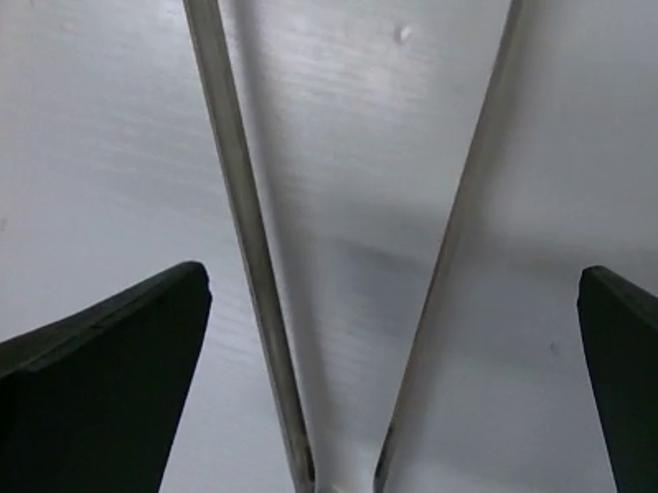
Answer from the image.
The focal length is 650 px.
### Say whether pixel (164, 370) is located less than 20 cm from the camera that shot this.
Yes

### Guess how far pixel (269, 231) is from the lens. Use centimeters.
20.8 cm

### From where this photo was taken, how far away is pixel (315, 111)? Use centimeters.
19.6 cm

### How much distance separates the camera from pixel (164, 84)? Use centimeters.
20.4 cm

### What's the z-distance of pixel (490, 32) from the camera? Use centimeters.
18.0 cm

